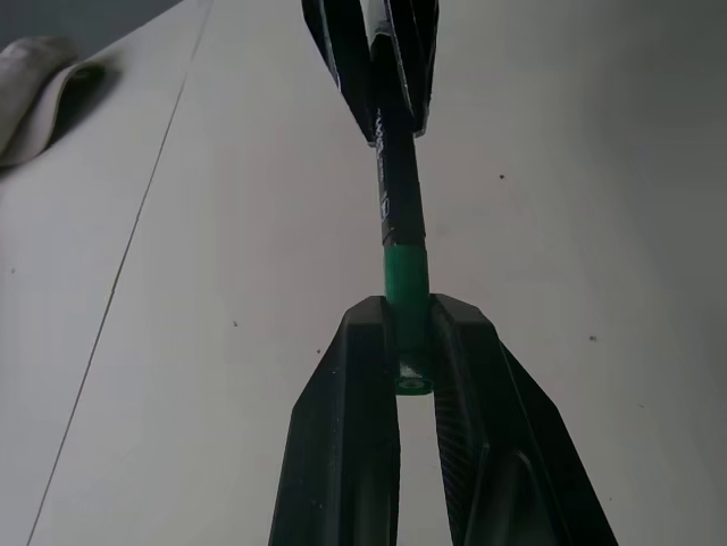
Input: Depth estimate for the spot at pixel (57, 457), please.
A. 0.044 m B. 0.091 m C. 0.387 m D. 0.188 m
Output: D.
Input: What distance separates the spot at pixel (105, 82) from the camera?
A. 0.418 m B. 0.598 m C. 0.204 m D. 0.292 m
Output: A.
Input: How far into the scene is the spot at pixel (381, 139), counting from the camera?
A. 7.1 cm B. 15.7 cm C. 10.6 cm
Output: C.
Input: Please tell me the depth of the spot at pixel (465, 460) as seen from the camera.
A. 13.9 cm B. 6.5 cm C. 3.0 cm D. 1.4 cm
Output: B.
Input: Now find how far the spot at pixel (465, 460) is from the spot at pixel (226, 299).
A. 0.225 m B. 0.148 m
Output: B.
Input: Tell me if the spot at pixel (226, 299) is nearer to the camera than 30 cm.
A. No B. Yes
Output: B.
